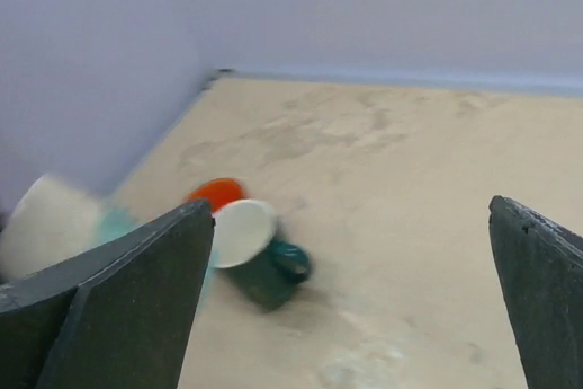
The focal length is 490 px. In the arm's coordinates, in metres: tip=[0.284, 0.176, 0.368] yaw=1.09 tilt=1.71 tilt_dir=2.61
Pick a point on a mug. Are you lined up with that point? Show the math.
Mug: at (265, 265)
Where the gripper would land, going straight down: below the picture
Offset right in the picture ≈ -0.169 m
Offset up in the picture ≈ 0.215 m
Picture right, in the arm's axes = (cos(yaw), sin(yaw)) = (cos(1.09), sin(1.09)) = (0.462, 0.887)
Picture up, in the arm's axes = (-sin(yaw), cos(yaw)) = (-0.887, 0.462)
Move = offset right * picture right + offset up * picture up = -0.169 * (0.462, 0.887) + 0.215 * (-0.887, 0.462) = (-0.269, -0.051) m
Goal = tip + move = (0.284, 0.176) + (-0.269, -0.051) = (0.015, 0.125) m
Distance to move = sqrt((-0.269)^2 + (-0.051)^2) = 0.274 m
Lined up (within 0.02 m)? 0.274 >= 0.02, so no
